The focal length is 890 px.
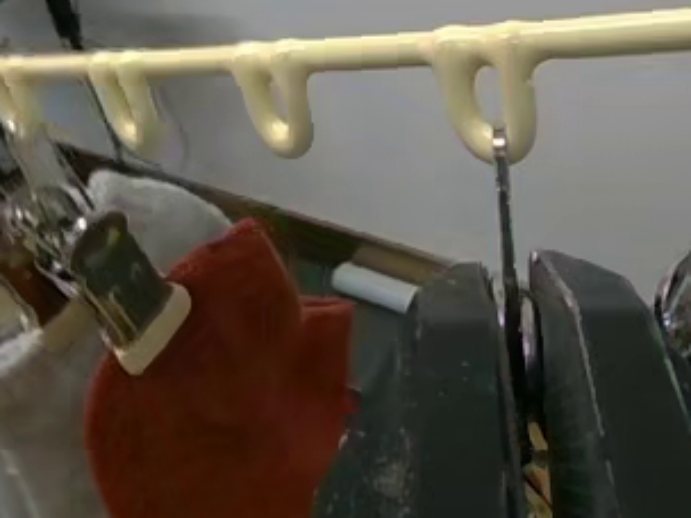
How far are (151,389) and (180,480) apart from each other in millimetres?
29

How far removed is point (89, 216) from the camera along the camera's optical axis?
0.20 meters

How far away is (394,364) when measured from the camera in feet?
0.26

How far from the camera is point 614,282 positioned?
0.286ft

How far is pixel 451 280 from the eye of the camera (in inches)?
3.47

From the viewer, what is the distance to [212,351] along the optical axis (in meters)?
0.23

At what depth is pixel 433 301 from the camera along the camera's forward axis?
0.275ft

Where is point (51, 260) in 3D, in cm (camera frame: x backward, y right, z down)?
(-21.1, -6.7, 0.0)

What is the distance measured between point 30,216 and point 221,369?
0.06 meters

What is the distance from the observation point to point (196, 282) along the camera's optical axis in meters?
0.22

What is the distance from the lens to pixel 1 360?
227mm

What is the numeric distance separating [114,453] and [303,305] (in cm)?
6.1

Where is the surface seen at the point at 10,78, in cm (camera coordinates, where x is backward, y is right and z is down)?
(-18.1, -6.7, -3.6)

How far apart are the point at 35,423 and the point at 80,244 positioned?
0.210 feet

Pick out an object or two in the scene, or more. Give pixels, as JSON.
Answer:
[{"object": "clip", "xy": [508, 246]}]
